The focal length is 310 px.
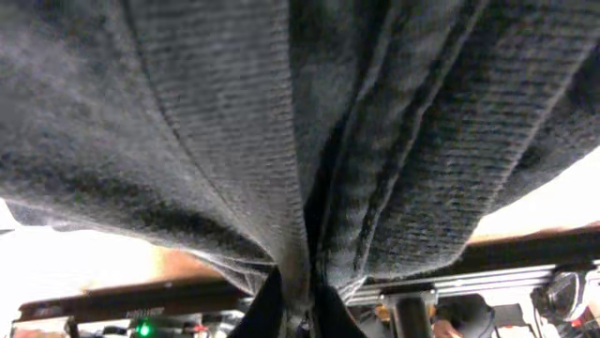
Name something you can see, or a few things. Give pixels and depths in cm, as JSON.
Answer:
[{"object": "grey knit", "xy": [234, 122], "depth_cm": 6.5}]

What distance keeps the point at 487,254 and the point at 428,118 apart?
0.663 ft

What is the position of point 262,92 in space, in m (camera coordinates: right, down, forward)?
(-0.008, -0.016, 0.061)

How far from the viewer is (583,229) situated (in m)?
0.205

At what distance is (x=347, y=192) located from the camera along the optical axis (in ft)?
0.263

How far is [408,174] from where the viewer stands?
0.076 m

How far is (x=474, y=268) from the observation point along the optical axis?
0.223 metres

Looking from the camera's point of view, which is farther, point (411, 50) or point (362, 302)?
point (362, 302)

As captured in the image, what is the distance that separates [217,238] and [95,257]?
0.200 m

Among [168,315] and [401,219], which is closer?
[401,219]

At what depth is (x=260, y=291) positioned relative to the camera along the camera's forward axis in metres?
0.073

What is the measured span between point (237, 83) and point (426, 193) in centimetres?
5.2

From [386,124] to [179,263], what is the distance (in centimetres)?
23.2

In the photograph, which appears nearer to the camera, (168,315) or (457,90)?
(457,90)

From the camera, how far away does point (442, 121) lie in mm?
69

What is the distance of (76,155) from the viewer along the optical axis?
0.282 feet

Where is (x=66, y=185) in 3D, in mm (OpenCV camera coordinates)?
(-70, 5, 90)

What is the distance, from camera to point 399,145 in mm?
73
